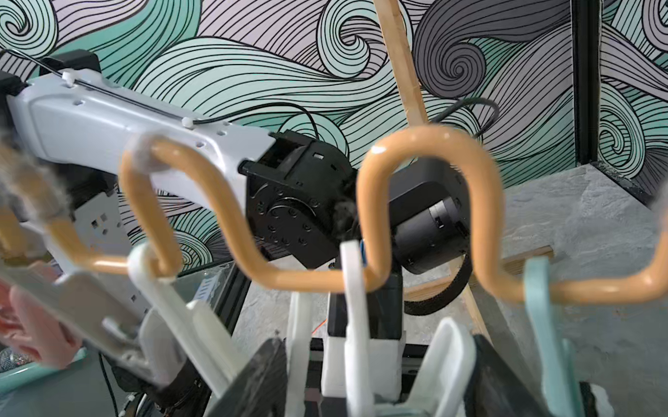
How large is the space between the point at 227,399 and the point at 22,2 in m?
0.800

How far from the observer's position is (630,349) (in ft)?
1.131

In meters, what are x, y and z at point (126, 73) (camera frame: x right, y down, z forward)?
(-0.374, -0.231, 0.633)

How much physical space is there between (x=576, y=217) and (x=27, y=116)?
681 mm

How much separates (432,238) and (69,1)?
707mm

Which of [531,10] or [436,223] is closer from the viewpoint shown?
[436,223]

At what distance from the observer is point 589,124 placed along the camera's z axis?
1.906 feet

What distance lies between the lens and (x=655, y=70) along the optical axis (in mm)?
421

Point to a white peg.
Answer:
(360, 357)

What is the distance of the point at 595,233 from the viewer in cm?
47.9

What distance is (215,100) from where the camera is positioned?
64.3 centimetres

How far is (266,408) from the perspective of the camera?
83 millimetres

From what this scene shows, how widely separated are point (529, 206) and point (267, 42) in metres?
0.548

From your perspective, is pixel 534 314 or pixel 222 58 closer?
pixel 534 314

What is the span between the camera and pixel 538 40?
0.542 meters

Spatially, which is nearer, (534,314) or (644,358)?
(534,314)

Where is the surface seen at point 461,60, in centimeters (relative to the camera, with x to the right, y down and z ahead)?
(23.2, -25.1, 56.9)

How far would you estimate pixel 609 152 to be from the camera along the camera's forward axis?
1.842ft
